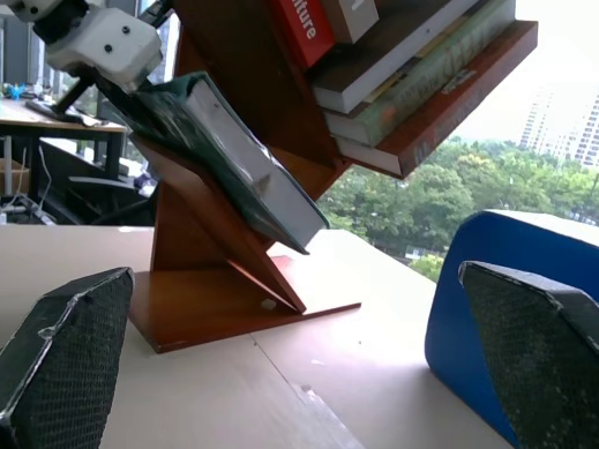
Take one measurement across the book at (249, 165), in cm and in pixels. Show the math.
Real size ≈ 18.2 cm
Edge pixels: (146, 84), (327, 228)
Size in the image = √((327 − 146)² + (228 − 84)²) = 231 px
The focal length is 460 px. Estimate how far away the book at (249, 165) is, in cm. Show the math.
Distance from the camera = focal length × real size ÷ size in the image = 460 × 18.2 ÷ 231 = 36.2 cm
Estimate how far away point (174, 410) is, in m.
0.342
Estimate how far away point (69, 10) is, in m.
0.355
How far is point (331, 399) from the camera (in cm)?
38.0
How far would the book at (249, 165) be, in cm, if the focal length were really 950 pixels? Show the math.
Distance from the camera = focal length × real size ÷ size in the image = 950 × 18.2 ÷ 231 = 74.8 cm
